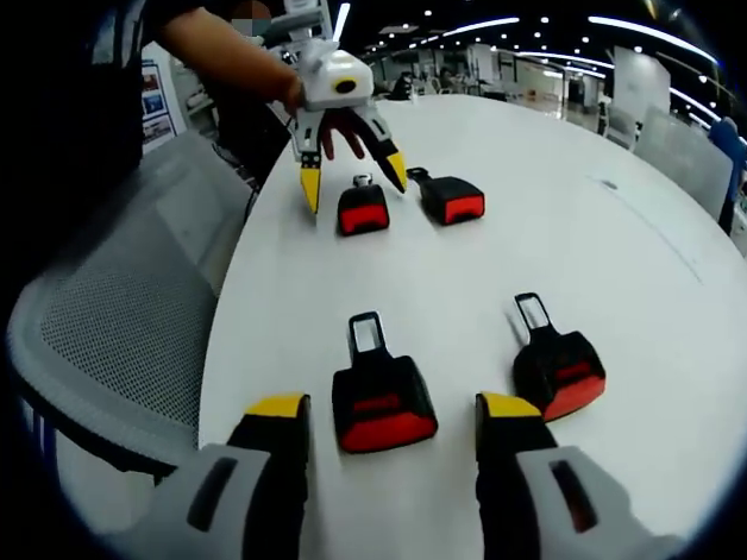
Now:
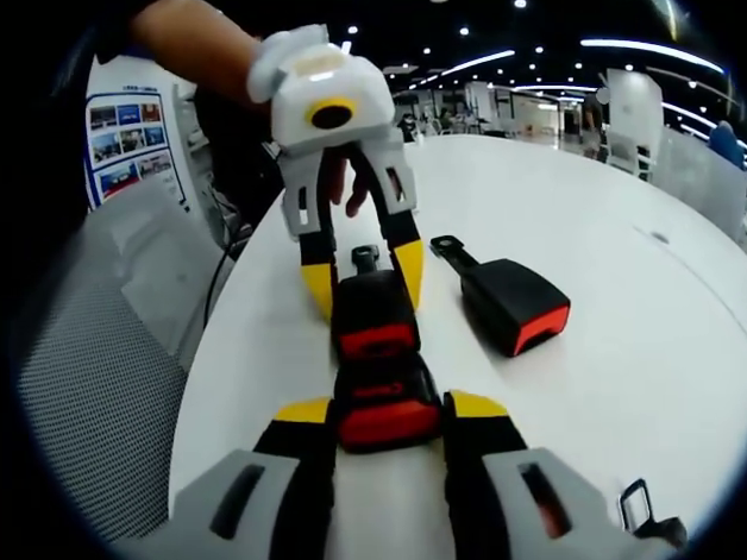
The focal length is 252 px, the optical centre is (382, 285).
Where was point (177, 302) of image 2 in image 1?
[217, 218]
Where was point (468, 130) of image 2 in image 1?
[467, 90]
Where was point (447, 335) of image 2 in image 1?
[408, 216]
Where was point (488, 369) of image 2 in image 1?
[431, 231]
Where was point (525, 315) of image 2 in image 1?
[450, 195]
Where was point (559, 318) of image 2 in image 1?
[477, 203]
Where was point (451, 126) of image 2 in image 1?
[450, 85]
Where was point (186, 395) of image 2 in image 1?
[230, 270]
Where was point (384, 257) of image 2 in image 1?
[375, 180]
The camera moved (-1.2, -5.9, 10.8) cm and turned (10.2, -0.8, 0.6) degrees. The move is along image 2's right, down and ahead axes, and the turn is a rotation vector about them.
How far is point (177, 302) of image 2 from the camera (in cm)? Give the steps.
Match in image 1: (217, 218)
Lens distortion: too large to triangulate
Depth by eye ≈ 20.8 cm
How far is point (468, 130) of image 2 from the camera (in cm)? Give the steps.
Match in image 1: (467, 90)
Lens distortion: too large to triangulate
Depth by eye ≈ 452.3 cm
